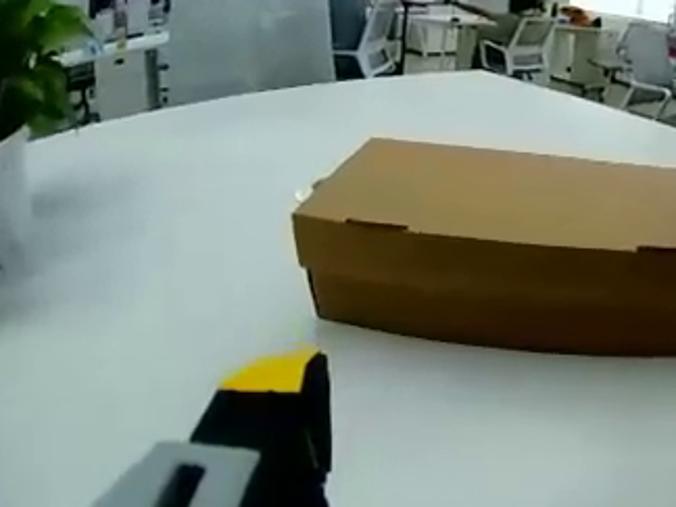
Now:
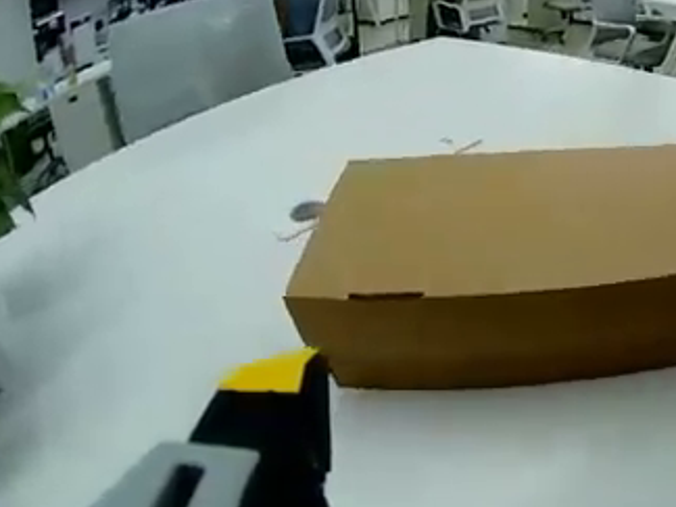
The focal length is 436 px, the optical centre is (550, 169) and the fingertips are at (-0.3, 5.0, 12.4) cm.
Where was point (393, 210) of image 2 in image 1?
[401, 172]
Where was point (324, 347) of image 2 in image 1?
[317, 271]
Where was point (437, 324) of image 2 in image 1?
[418, 262]
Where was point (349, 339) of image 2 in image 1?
[341, 262]
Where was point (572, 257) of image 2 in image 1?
[542, 225]
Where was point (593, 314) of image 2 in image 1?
[557, 281]
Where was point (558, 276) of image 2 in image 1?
[526, 236]
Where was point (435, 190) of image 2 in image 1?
[440, 164]
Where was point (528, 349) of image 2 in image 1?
[495, 305]
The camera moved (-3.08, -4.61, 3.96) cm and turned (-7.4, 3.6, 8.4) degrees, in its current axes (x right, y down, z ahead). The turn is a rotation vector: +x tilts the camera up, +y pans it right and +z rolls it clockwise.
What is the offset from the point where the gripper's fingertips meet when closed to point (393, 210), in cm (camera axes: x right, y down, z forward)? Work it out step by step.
Match in image 1: (401, 172)
Lens distortion: small
Without the rotation = (401, 172) rotated by (7.4, -3.6, -8.4) degrees = (367, 140)
Parallax in y = 140 - 210 = -70 px
Pixels from centre = 140 - 169 = -29 px
Depth = (focal length * move down - pixels from centre * move ahead) / parallax = (436 * (-4.61) - (-29) * 3.96) / (-70) = (-2009.96 - (-114.84)) / (-70) = -1895.12 / (-70) = 27.1 cm
Right of the camera ≈ -10.2 cm
Down from the camera ≈ 2.7 cm
From the fingertips = (right, down, depth) - fingertips = (-10.2, 2.7, 27.1) - (-0.3, 5.0, 12.4) = (-9.9, -2.3, 14.7) cm
Between the fingers? no
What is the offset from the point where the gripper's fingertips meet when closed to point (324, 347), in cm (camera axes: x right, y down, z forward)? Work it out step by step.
Match in image 1: (317, 271)
Lens distortion: too large to triangulate
Depth by eye ≈ 21.7 cm
Right of the camera ≈ -13.3 cm
Down from the camera ≈ 10.5 cm
From the fingertips = (right, down, depth) - fingertips = (-13.3, 10.5, 21.7) - (-0.3, 5.0, 12.4) = (-13.0, 5.5, 9.3) cm
Between the fingers? no
